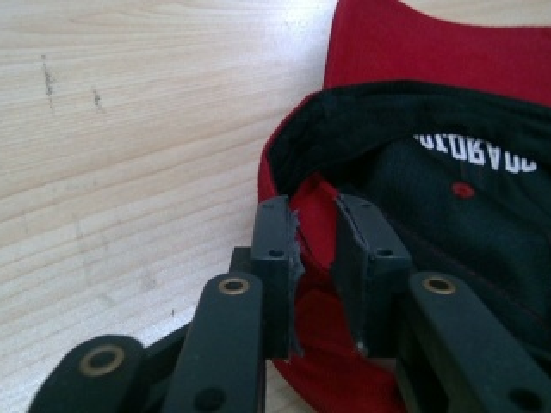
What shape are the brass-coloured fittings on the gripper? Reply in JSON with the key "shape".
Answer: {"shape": "round"}
Tell me if the surface at <93, 52> is nearer to the camera than 500 mm.
Answer: yes
What's the z-distance of the surface at <536, 23> from the camera?
Answer: about 274 mm
Depth to the surface at <6, 308>, please.
Answer: about 136 mm
Checking: how far is the cap at <512, 59> from my camera right now?
Answer: about 223 mm
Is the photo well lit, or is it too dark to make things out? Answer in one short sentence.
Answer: It is lit well enough to make things out clearly.
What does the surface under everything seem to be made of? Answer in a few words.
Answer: Light wood or wood-effect laminate
